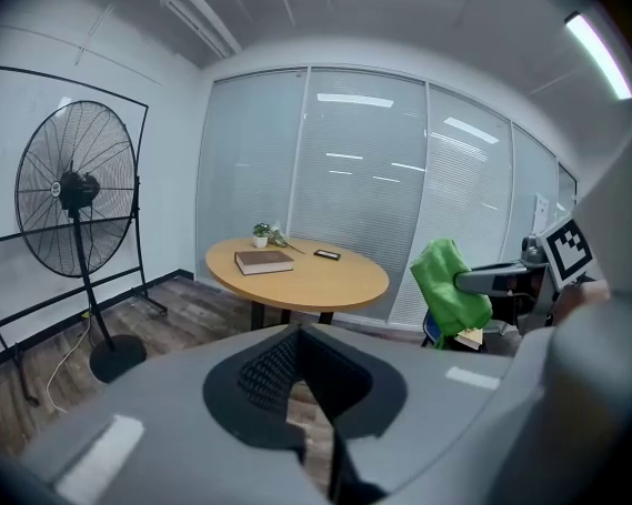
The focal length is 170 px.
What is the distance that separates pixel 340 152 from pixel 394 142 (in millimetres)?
480

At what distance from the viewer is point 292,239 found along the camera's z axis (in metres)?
1.380

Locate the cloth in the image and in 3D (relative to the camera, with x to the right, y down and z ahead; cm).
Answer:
(451, 290), at (20.5, 5.8, 21.7)

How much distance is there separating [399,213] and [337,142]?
79.8 centimetres

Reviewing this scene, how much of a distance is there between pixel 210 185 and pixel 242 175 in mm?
400

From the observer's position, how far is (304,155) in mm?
1308

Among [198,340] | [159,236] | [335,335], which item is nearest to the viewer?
[335,335]

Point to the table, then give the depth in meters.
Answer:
(321, 283), 0.659 meters

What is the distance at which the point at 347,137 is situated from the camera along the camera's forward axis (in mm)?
1234

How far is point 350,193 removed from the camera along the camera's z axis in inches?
52.85

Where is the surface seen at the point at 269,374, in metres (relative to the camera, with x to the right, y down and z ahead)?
(-0.022, 0.062, 0.073)

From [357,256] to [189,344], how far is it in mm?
1357

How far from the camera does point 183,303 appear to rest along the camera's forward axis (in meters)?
1.304

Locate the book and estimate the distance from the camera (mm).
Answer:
(262,261), 649 mm

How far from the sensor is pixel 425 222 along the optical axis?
1322 mm

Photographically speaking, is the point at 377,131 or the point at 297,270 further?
the point at 377,131

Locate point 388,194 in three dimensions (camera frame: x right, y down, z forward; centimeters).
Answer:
(60.9, -47.7, 131.0)

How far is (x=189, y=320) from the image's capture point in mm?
1141

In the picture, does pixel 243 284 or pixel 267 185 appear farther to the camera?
pixel 267 185

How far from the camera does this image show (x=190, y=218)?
5.039ft
